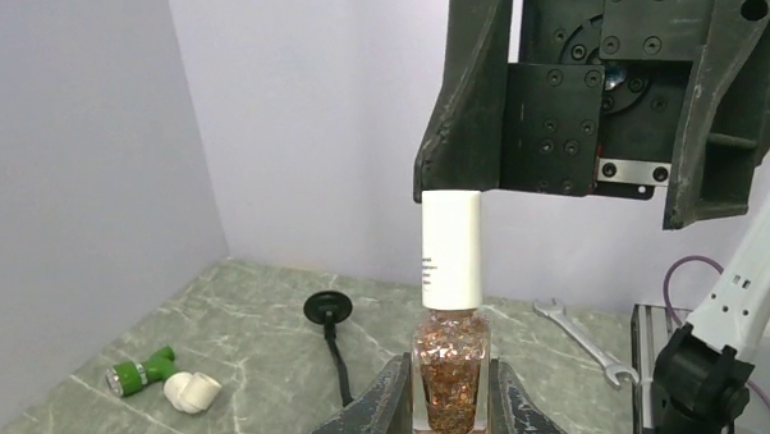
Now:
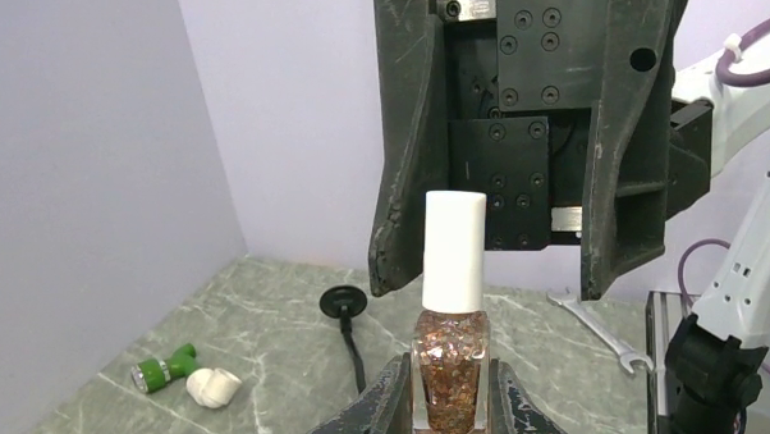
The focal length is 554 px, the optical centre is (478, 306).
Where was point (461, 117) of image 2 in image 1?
moved
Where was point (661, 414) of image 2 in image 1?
[647, 426]
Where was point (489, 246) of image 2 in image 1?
moved
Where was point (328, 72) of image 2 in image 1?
[318, 75]
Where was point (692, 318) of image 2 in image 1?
[687, 328]
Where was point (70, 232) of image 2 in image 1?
[47, 228]
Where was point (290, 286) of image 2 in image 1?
[273, 290]
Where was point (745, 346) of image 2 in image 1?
[739, 357]
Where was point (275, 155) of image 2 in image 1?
[262, 157]
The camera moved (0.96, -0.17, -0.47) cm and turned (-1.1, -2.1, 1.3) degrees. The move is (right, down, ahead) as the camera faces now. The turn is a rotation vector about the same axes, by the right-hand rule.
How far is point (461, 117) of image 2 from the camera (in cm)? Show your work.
In image 1: it moved, so can't triangulate
Depth by eye ≈ 21.6 cm
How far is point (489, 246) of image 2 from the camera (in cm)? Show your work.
In image 1: it moved, so can't triangulate
Depth by eye ≈ 21.6 cm
